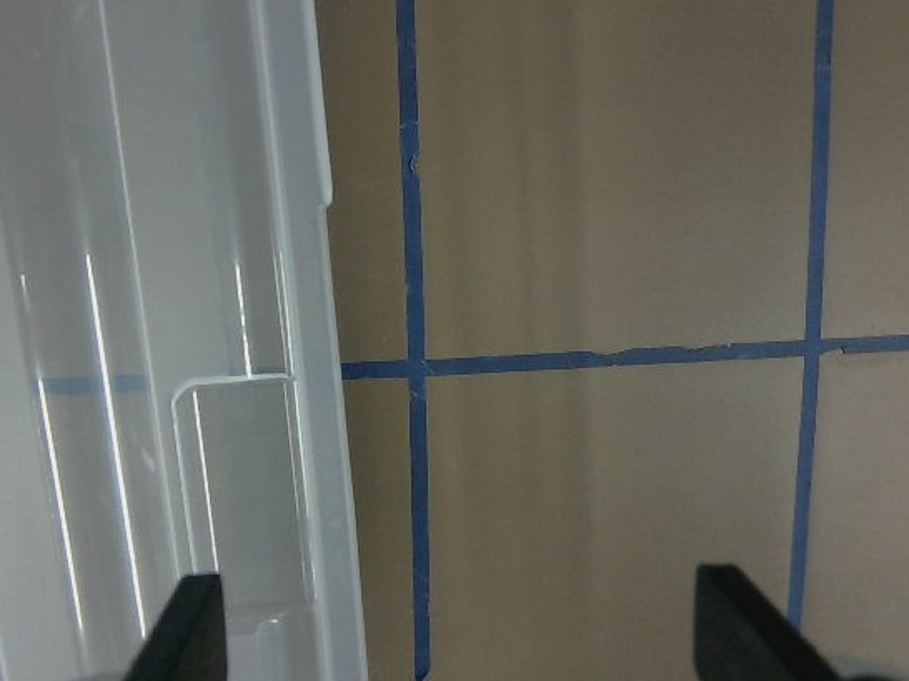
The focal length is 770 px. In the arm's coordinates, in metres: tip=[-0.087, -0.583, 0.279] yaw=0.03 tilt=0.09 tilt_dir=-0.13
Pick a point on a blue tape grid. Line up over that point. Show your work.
Blue tape grid: at (551, 362)
Where the gripper would land: (378, 359)
Error right in the image ≈ 0.100 m
Error up in the image ≈ -0.005 m
Image right, in the arm's axes = (cos(yaw), sin(yaw)) = (cos(0.03), sin(0.03)) = (1.000, 0.030)
Image up, in the arm's axes = (-sin(yaw), cos(yaw)) = (-0.030, 1.000)
Move = error right × image right + error up × image up = 0.100 × (1.000, 0.030) + (-0.005) × (-0.030, 1.000) = (0.100, -0.002) m
New position = tip + move = (-0.087, -0.583) + (0.100, -0.002) = (0.013, -0.585) m
Distance to move = √(0.100² + (-0.002)²) = 0.100 m
Already lined up (within 0.02 m)? 0.100 ≥ 0.02, so no
